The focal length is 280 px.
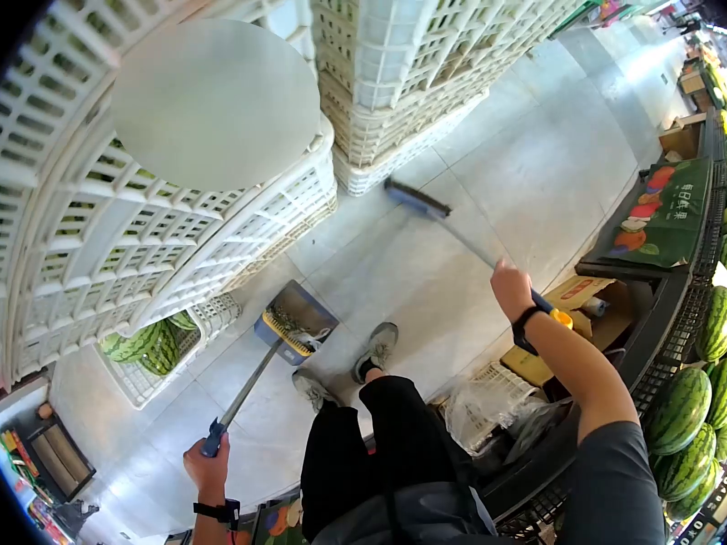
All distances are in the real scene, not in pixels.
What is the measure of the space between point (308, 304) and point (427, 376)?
61.2 cm

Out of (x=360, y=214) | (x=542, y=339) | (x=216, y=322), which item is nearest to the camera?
(x=542, y=339)

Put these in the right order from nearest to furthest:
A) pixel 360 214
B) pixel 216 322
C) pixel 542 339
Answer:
pixel 542 339 → pixel 216 322 → pixel 360 214

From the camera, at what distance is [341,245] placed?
1089mm

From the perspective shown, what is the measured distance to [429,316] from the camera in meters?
1.150

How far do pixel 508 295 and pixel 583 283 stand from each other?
991mm

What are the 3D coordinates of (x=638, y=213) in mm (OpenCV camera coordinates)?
(1554, -349, 981)

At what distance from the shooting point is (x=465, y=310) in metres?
1.176

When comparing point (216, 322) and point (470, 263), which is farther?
point (470, 263)

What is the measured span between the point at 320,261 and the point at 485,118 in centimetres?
101.2

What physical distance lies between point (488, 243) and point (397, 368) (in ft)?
2.247

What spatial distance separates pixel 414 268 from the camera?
1.104 meters

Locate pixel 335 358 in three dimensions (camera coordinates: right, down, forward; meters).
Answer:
(-0.120, 0.362, 1.143)

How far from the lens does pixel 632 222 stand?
0.982m

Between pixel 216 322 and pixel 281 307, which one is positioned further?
pixel 281 307

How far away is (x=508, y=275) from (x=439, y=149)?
834 mm

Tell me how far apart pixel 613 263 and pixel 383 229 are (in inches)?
44.20

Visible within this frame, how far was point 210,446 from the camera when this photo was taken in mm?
369

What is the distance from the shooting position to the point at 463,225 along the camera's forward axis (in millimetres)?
1139

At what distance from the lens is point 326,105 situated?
54.3 centimetres

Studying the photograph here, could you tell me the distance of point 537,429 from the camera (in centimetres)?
83.0

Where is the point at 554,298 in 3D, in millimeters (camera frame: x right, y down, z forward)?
(907, 126, 1108)
